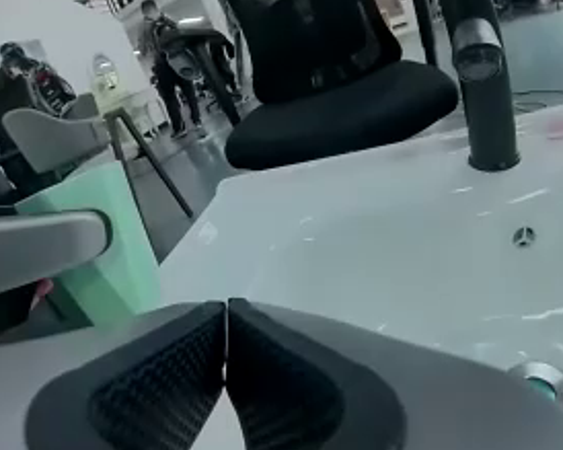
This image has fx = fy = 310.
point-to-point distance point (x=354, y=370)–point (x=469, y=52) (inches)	6.2
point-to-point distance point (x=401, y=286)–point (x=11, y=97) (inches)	75.7
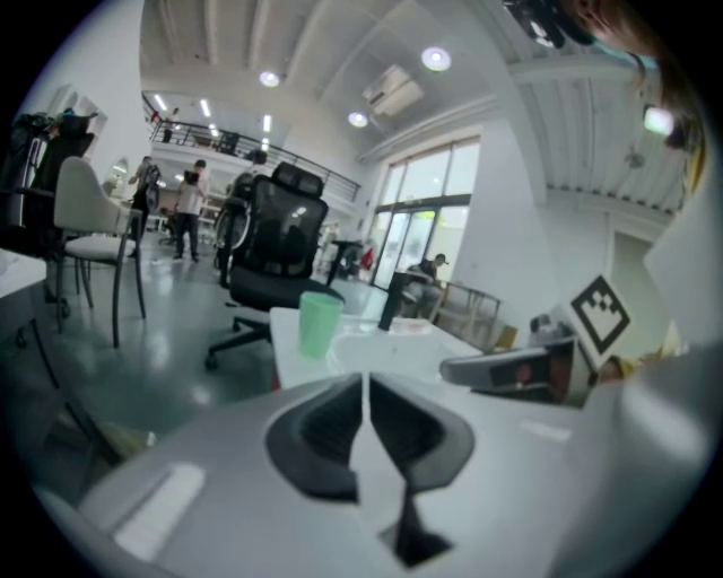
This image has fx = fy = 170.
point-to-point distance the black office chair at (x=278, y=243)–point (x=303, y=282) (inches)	11.5
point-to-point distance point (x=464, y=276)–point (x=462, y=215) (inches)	55.4
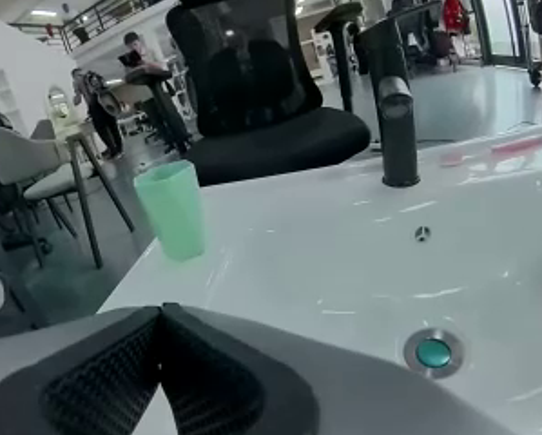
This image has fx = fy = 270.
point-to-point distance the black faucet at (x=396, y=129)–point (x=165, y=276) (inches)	11.2
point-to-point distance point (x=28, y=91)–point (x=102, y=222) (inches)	122.3
